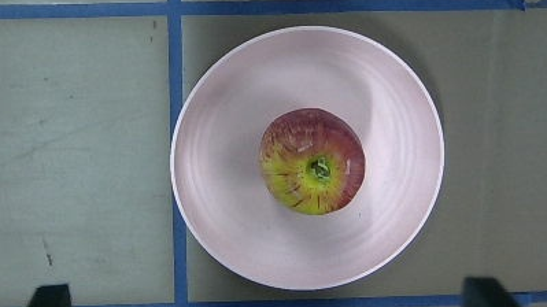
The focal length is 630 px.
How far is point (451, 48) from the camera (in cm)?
47.6
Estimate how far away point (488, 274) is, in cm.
51.0
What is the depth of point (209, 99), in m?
0.466
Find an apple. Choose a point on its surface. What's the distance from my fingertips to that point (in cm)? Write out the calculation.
Where the fingertips would meet: at (261, 297), depth ~ 16.0 cm
Apple: at (313, 163), depth ~ 41.5 cm
Forward = object depth - fingertip depth = 41.5 - 16.0 = 25.5 cm
Right of the fingertips ~ 5.3 cm
Down from the fingertips ~ 0.6 cm
Straight-line distance = sqrt(forward**2 + right**2 + down**2) = sqrt(25.5**2 + 5.3**2 + 0.6**2) = 26.1 cm
